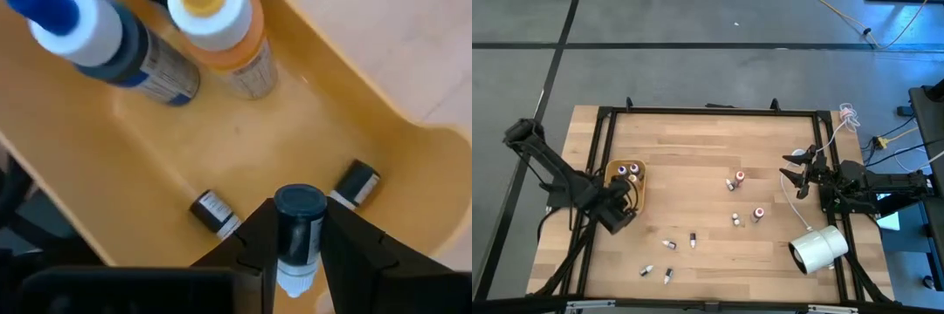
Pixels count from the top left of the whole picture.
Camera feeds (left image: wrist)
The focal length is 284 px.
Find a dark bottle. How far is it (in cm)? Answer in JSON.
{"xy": [297, 228], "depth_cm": 8.7}
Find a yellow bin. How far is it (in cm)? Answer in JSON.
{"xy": [418, 174], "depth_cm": 14.2}
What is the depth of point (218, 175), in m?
0.192
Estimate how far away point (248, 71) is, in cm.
13.0
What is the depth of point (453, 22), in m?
0.178
